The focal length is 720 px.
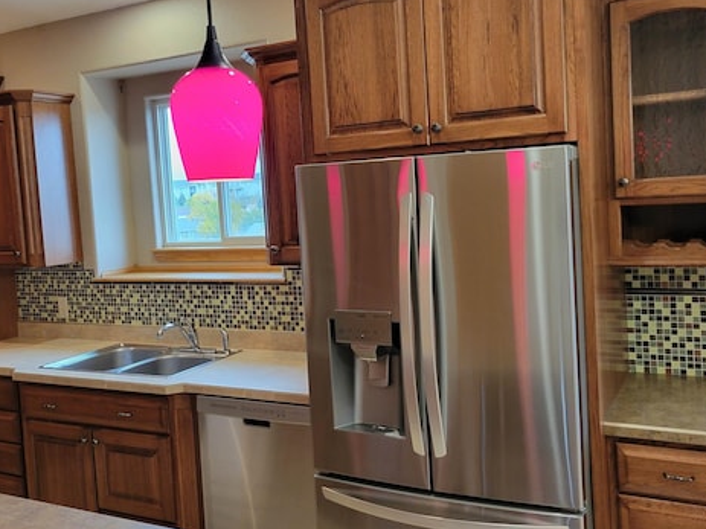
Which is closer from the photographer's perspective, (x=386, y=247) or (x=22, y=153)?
(x=386, y=247)

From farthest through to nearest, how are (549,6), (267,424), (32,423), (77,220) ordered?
(77,220)
(32,423)
(267,424)
(549,6)

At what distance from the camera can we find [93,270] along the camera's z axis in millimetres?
3913

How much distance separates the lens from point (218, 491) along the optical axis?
9.48 ft

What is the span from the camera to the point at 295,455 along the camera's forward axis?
2698 mm

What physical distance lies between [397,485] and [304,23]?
1.51 meters

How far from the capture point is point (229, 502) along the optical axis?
286cm

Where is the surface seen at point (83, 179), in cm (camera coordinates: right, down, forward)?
(-146, -46, 386)

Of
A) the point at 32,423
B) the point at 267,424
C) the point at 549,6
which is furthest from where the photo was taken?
the point at 32,423

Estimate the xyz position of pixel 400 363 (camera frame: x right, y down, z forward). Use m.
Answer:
(0.14, 0.30, 2.21)

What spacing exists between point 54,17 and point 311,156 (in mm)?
2191

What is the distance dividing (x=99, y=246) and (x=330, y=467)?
2.13 meters

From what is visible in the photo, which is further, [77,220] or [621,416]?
[77,220]

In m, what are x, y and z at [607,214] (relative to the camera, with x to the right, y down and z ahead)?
(0.81, -0.16, 2.32)

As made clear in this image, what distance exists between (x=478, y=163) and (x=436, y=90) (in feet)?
0.94

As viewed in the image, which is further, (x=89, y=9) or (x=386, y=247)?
(x=89, y=9)

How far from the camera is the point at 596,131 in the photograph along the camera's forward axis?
2145 millimetres

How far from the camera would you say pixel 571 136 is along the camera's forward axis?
199 centimetres

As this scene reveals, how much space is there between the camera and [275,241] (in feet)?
9.77

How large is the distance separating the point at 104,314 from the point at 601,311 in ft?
9.04

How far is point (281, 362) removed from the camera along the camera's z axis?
125 inches

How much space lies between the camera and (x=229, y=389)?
2.78m

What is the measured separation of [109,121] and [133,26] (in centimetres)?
58
